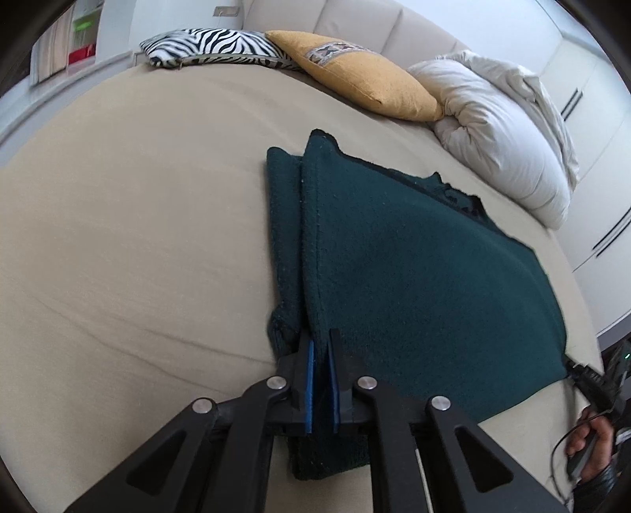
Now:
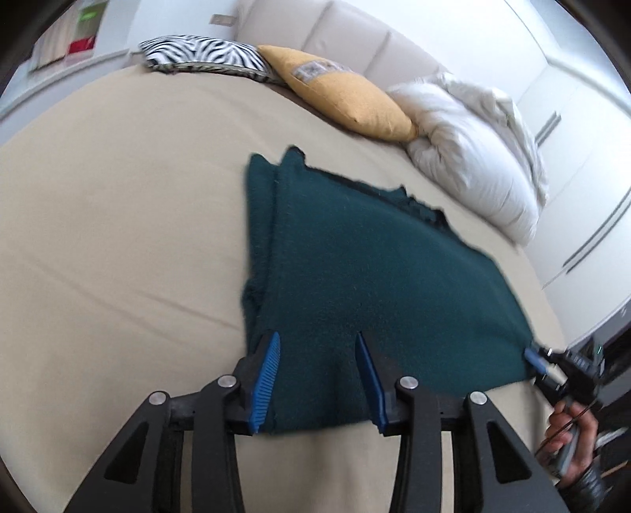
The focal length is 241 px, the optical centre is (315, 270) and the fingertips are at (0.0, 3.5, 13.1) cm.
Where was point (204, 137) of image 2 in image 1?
[215, 133]
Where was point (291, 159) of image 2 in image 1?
[319, 148]
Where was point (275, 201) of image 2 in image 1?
[301, 205]
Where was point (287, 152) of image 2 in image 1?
[313, 139]
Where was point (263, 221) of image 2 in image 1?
[290, 233]
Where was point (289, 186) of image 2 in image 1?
[318, 181]
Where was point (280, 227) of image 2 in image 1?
[311, 235]
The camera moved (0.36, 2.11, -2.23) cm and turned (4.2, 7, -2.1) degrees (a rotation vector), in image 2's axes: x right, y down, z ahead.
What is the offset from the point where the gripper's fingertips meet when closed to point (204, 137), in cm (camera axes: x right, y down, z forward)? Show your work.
In image 1: (215, 133)
Lens distortion: too large to triangulate
Depth by eye ~ 20.7 cm
Right of the camera ~ -11.7 cm
Down from the camera ~ -14.1 cm
Offset = (right, down, depth) - fingertips = (-11.7, -14.1, 20.7) - (0.0, 3.5, 13.1) = (-11.7, -17.6, 7.6) cm
Between the fingers? no
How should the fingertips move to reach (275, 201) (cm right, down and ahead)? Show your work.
In image 1: (301, 205)
Lens distortion: small
Corrected for the turn = (301, 205) rotated by (-4.2, -7, 2.1) degrees = (274, 222)
Disparity in y = 222 - 201 = 21 px
Pixels from centre = 222 - 270 = -48 px
Depth = (focal length * move down - pixels from centre * move ahead) / disparity = (241 * 2.11 - (-48) * (-2.23)) / 21 = (508.51 - 107.04) / 21 = 401.47 / 21 = 19.1 cm
Right of the camera ~ -3.3 cm
Down from the camera ~ -5.6 cm
Offset = (right, down, depth) - fingertips = (-3.3, -5.6, 19.1) - (0.0, 3.5, 13.1) = (-3.3, -9.1, 6.0) cm
Between the fingers? no
